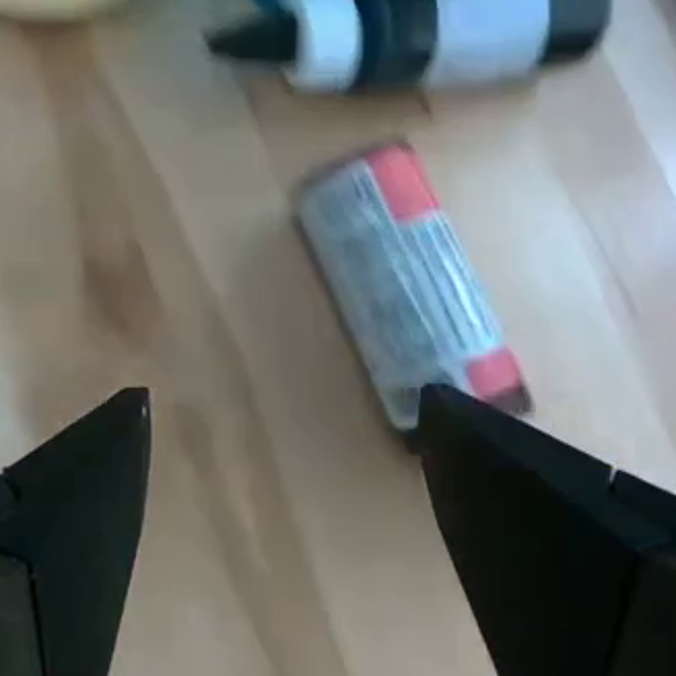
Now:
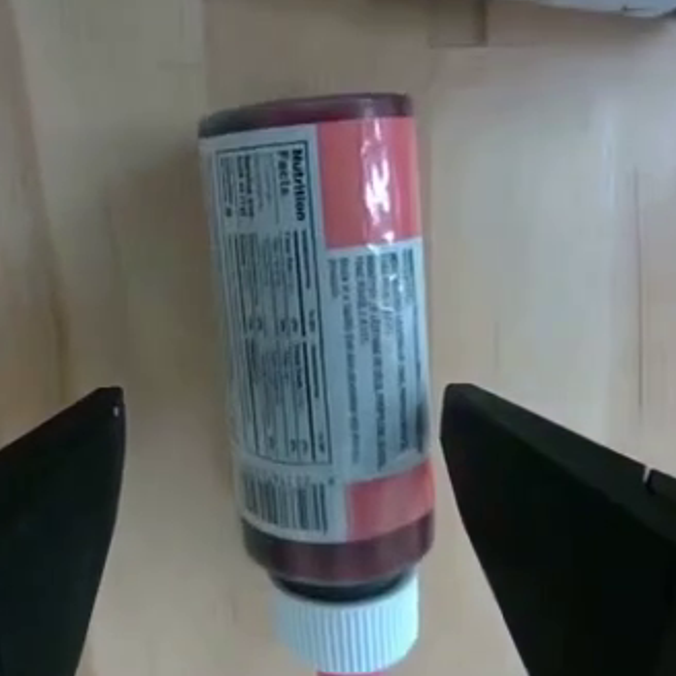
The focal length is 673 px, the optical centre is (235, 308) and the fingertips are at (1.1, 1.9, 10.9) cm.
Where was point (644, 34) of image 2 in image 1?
[523, 92]
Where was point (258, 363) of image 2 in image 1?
[380, 308]
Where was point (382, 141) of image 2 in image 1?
[406, 159]
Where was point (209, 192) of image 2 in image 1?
[313, 228]
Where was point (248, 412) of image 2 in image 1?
[382, 347]
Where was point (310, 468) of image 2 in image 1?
[437, 360]
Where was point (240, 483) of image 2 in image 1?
[390, 400]
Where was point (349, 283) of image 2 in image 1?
[419, 240]
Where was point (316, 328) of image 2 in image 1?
[409, 272]
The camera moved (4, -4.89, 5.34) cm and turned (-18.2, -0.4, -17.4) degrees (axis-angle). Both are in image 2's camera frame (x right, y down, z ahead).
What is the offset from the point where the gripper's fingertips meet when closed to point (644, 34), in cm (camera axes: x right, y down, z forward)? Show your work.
In image 1: (523, 92)
Lens distortion: small
With the camera's turn undone = (523, 92) rotated by (18.2, 0.4, 17.4) degrees = (666, -57)
Disparity in y = -57 - 34 = -91 px
Pixels from centre = -57 - 308 = -365 px
Depth = (focal length * move down - pixels from centre * move ahead) / disparity = (673 * (-4.89) - (-365) * 5.34) / (-91) = (-3290.97 - (-1949.1)) / (-91) = -1341.87 / (-91) = 14.7 cm
Right of the camera ≈ 9.1 cm
Down from the camera ≈ -6.1 cm
From the fingertips = (right, down, depth) - fingertips = (9.1, -6.1, 14.7) - (1.1, 1.9, 10.9) = (8.0, -8.0, 3.8) cm
Between the fingers? no
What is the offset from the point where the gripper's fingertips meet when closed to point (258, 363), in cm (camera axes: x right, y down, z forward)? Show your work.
In image 1: (380, 308)
Lens distortion: small
With the camera's turn undone = (380, 308) rotated by (18.2, 0.4, 17.4) degrees = (417, 138)
Disparity in y = 138 - 363 = -225 px
Pixels from centre = 138 - 308 = -170 px
Depth = (focal length * move down - pixels from centre * move ahead) / disparity = (673 * (-4.89) - (-170) * 5.34) / (-225) = (-3290.97 - (-907.8)) / (-225) = -2383.17 / (-225) = 10.6 cm
Right of the camera = (x - centre x) * depth / focal length = (258 - 235) * 10.6 / 673 = 0.4 cm
Down from the camera = (y - centre y) * depth / focal length = (363 - 308) * 10.6 / 673 = 0.9 cm
From the fingertips = (right, down, depth) - fingertips = (0.4, 0.9, 10.6) - (1.1, 1.9, 10.9) = (-0.7, -1.0, -0.3) cm
Between the fingers? maybe
